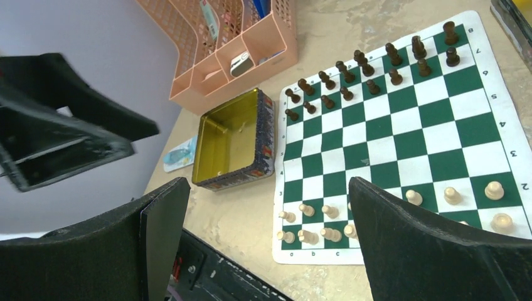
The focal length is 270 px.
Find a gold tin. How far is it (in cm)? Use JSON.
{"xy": [233, 162], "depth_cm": 56.9}
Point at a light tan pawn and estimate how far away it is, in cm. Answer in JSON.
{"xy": [494, 190], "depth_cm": 27.7}
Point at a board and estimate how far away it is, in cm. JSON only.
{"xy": [425, 137], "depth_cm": 35.2}
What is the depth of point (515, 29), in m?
0.307
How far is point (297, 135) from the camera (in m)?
0.489
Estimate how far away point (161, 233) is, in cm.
11.2
